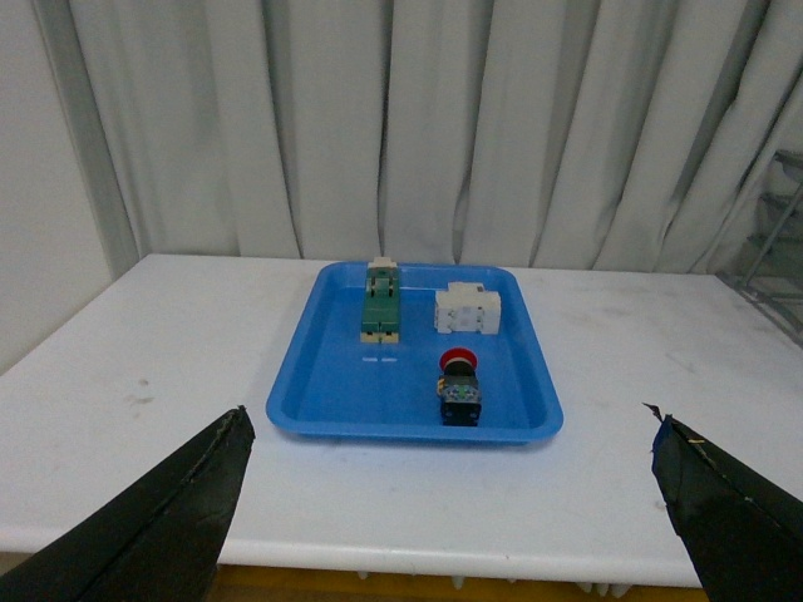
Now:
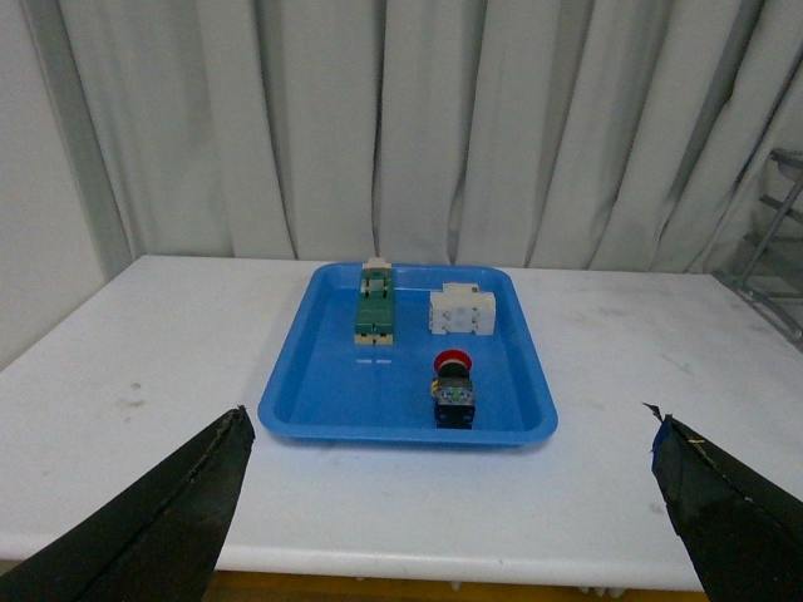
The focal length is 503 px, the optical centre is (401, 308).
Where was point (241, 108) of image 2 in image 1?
[249, 108]
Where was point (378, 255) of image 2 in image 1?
[383, 254]
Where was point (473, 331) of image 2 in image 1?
[478, 330]
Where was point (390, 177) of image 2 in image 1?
[396, 177]
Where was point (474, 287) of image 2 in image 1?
[480, 287]
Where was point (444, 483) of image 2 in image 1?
[450, 480]
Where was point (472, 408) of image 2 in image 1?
[478, 405]
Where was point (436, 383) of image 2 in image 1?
[442, 381]
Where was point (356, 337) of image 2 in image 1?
[362, 336]
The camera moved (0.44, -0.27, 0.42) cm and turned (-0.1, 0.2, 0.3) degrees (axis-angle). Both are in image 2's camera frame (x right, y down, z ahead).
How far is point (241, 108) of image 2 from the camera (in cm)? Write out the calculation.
Match in image 1: (249, 108)
Lens distortion: small
Without the rotation = (249, 108) rotated by (0.1, -0.2, -0.3) degrees = (246, 108)
Parallax in x = 246 - 241 = 5 px, too small to triangulate
Estimated depth ≈ 62.1 cm
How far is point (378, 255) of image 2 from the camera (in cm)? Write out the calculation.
Match in image 1: (383, 254)
Lens distortion: small
Without the rotation = (383, 254) rotated by (0.1, -0.2, -0.3) degrees = (381, 253)
Parallax in x = 381 - 378 = 3 px, too small to triangulate
Estimated depth ≈ 74.8 cm
